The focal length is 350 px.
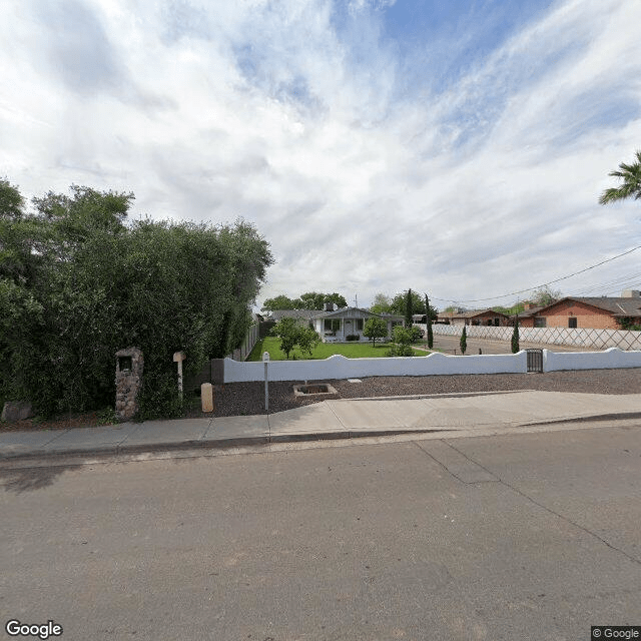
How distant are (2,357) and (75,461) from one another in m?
4.01

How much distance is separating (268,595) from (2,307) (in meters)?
7.55

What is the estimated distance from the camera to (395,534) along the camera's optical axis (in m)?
3.58

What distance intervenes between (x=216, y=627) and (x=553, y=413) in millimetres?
8313

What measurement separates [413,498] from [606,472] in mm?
3050

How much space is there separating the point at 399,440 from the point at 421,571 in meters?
3.73

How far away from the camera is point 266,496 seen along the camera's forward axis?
447cm

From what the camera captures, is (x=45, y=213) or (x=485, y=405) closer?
(x=485, y=405)

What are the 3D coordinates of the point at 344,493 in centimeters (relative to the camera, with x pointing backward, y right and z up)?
(-452, 30, -222)

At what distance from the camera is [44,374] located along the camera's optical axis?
7.62 metres

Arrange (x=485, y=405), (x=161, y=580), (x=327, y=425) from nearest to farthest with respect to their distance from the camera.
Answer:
(x=161, y=580)
(x=327, y=425)
(x=485, y=405)

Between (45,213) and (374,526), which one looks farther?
(45,213)

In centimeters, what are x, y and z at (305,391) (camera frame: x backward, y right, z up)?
(-1107, -46, -223)

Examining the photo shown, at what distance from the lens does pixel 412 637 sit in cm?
238

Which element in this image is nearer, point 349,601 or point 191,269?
point 349,601

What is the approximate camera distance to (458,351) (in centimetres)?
2900

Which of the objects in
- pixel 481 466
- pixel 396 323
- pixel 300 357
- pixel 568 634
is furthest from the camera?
pixel 396 323

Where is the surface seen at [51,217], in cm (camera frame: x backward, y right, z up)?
(-1089, -835, 319)

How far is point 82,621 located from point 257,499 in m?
2.07

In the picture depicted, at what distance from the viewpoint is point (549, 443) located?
252 inches

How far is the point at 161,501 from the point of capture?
4.37 metres

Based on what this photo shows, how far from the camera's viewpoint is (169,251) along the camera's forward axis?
816 cm

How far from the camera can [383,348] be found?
93.4ft
